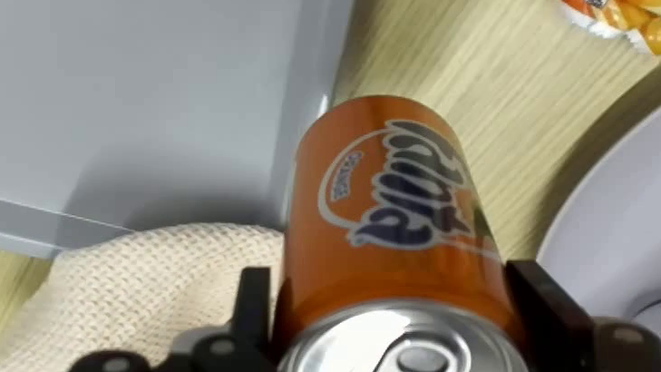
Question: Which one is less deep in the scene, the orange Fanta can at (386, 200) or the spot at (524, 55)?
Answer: The orange Fanta can at (386, 200) sits closer.

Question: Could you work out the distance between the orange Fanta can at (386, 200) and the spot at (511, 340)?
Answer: That's roughly 4.1 cm.

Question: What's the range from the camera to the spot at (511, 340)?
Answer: It's 13.3 cm away.

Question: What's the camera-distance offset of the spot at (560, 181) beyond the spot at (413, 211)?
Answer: Close to 14.4 cm.

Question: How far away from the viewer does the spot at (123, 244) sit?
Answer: Roughly 27.5 cm from the viewpoint.

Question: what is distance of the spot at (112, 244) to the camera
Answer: Depth: 27.5 cm.

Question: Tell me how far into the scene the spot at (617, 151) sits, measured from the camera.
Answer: Close to 26.8 cm.

